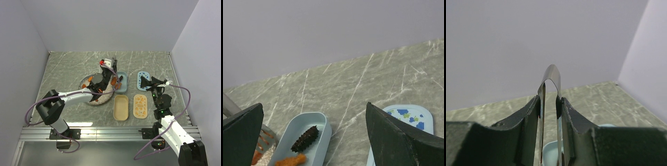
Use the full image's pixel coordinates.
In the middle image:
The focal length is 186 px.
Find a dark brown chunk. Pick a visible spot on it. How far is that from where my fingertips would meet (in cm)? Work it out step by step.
Where the fingertips would meet: at (312, 108), depth ≈ 14.9 cm
Dark brown chunk: at (305, 138), depth ≈ 39.9 cm
Forward = object depth − fingertip depth = 39.9 − 14.9 = 25.0 cm
Right of the fingertips ≈ -2.6 cm
Down from the fingertips ≈ 9.6 cm
Straight-line distance = √(forward² + right² + down²) = √(25.0² + (-2.6)² + 9.6²) = 26.9 cm
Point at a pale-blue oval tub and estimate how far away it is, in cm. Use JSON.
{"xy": [324, 150], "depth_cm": 36.8}
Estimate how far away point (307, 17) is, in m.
0.580
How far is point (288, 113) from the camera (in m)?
0.541
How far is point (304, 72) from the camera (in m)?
0.695
